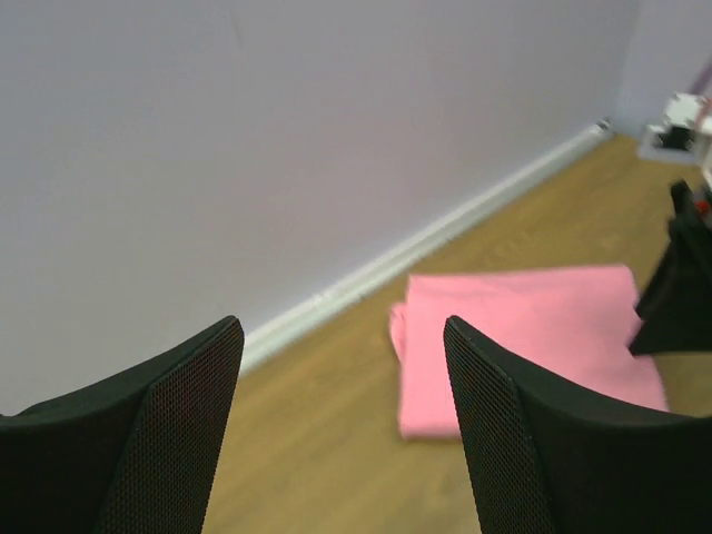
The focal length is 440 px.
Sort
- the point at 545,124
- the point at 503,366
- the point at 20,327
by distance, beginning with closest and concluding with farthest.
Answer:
the point at 503,366, the point at 20,327, the point at 545,124

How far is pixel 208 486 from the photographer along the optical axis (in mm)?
118

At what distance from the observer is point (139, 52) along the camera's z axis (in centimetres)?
31.3

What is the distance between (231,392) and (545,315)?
41.0cm

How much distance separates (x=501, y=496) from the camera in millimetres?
93

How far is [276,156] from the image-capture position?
422mm

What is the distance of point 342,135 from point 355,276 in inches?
7.77

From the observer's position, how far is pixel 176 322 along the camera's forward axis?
475 mm

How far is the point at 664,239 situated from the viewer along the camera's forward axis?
523 millimetres

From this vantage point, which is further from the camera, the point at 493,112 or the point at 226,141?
the point at 493,112

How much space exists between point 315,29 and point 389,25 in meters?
0.078

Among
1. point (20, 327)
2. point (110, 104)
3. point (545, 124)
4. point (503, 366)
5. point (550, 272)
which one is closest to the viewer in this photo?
point (503, 366)

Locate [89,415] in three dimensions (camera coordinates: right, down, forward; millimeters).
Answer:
(-43, 23, 69)

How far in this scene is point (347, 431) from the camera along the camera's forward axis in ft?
1.451

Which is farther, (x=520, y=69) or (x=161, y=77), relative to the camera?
(x=520, y=69)

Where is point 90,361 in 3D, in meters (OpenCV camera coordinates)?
(-0.277, 0.090, 0.445)

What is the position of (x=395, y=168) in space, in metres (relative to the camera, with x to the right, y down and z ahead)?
(0.043, -0.124, 0.514)

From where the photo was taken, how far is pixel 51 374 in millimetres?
428

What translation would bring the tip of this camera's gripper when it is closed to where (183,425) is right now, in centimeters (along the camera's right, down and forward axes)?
(-3.5, 1.9, -4.9)

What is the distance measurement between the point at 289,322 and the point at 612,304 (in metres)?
0.373

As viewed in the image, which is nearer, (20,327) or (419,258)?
(20,327)

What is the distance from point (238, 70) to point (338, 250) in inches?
9.66

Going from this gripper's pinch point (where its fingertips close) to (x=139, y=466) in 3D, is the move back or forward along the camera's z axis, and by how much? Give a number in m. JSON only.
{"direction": "back", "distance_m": 0.068}

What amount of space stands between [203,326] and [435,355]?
265mm

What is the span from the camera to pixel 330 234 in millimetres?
521

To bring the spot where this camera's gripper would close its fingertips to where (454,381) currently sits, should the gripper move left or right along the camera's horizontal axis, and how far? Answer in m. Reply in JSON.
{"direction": "right", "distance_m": 0.036}

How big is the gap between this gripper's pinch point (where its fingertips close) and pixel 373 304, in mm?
394
